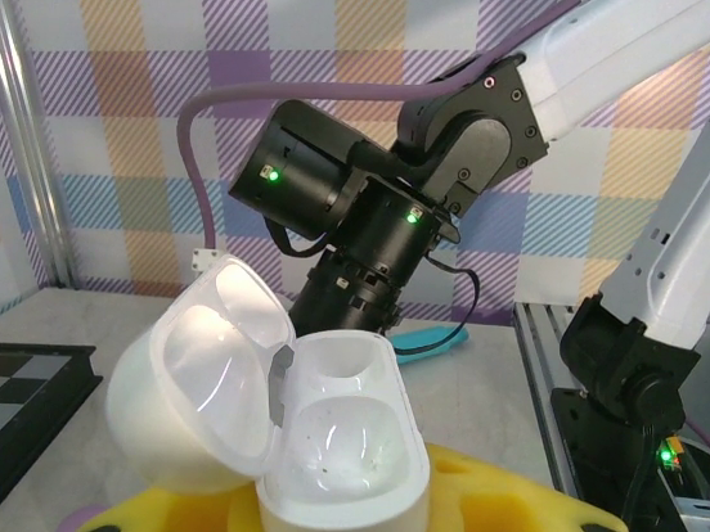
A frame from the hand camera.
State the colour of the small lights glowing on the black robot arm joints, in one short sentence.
The small lights are green.
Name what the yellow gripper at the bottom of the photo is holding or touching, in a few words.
A white plastic case
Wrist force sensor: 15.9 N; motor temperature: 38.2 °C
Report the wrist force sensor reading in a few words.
15.9 N
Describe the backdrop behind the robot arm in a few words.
A multicoloured plaid backdrop
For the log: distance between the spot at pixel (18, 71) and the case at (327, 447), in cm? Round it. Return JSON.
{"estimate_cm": 86}
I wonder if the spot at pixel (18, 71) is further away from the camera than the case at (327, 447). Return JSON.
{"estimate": true}
